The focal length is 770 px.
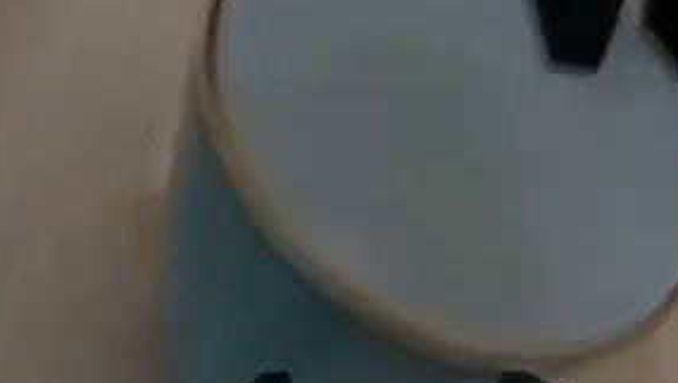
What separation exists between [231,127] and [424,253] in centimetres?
3.4

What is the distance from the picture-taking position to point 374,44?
5.20 inches

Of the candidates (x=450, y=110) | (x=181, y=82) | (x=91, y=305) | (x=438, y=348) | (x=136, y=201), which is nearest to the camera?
(x=438, y=348)

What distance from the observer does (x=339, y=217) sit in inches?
4.49

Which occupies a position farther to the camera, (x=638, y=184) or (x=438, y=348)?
(x=638, y=184)

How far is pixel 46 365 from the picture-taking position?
20.1cm

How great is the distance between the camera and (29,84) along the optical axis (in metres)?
0.243

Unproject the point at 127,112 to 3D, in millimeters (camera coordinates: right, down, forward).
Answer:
(-68, -25, 250)

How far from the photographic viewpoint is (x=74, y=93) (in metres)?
0.247

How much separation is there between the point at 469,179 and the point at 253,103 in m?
0.036

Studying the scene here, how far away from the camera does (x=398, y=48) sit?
13.3cm

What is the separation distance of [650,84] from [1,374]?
0.169m

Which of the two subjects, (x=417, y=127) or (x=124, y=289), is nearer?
(x=417, y=127)

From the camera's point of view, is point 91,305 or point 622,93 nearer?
point 622,93

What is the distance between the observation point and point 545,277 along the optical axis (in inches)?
4.70

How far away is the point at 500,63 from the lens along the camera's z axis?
0.459ft

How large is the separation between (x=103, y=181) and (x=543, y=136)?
14.6cm

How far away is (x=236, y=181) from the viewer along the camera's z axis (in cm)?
11.4

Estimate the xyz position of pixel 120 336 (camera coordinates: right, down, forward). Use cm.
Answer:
(-6.1, 4.1, 21.2)

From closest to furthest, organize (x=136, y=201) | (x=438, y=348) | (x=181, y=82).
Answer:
(x=438, y=348), (x=136, y=201), (x=181, y=82)

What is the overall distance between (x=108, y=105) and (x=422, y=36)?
14.2cm

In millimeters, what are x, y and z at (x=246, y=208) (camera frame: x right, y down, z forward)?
(-14, 3, 114)
